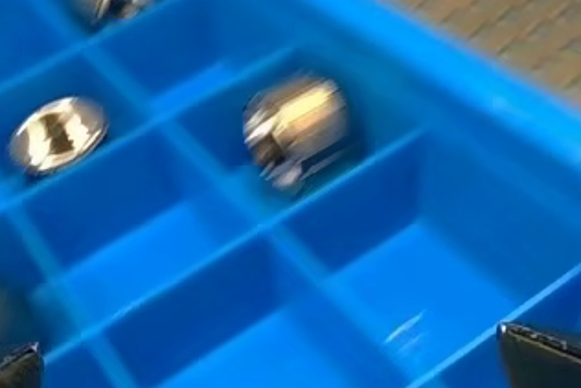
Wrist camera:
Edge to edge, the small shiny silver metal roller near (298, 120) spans 32 millimetres.
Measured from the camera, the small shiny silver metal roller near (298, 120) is 211 millimetres away.
